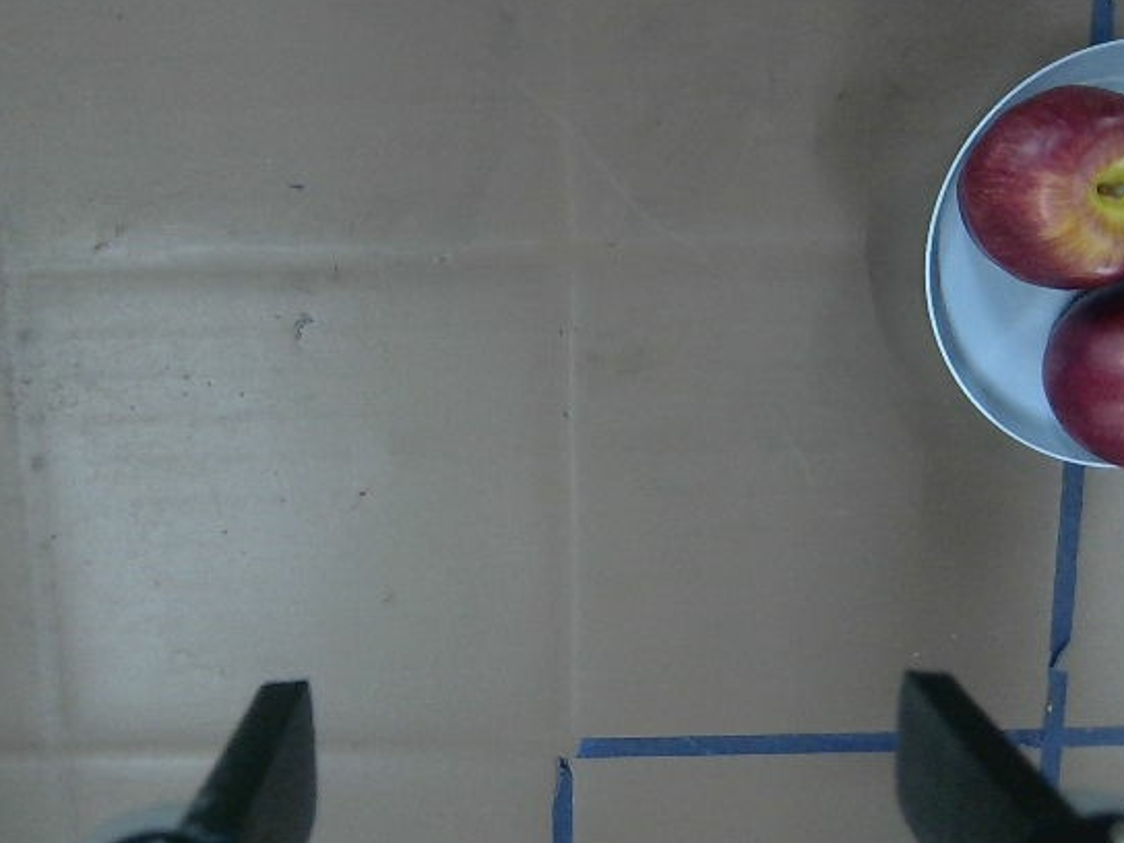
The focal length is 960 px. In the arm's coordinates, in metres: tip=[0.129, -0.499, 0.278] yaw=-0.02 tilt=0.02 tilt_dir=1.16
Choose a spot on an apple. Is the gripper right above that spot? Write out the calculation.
Apple: pixel (1073, 182)
Spot straight below the gripper: (555, 431)
Error right in the image ≈ 0.191 m
Error up in the image ≈ 0.101 m
Image right, in the arm's axes = (cos(yaw), sin(yaw)) = (cos(-0.02), sin(-0.02)) = (1.000, -0.020)
Image up, in the arm's axes = (-sin(yaw), cos(yaw)) = (0.020, 1.000)
Move = error right × image right + error up × image up = 0.191 × (1.000, -0.020) + 0.101 × (0.020, 1.000) = (0.193, 0.097) m
Goal = tip + move = (0.129, -0.499) + (0.193, 0.097) = (0.322, -0.402) m
Length of the move = √(0.193² + 0.097²) = 0.216 m
Lined up (within 0.02 m)? 0.216 ≥ 0.02, so no
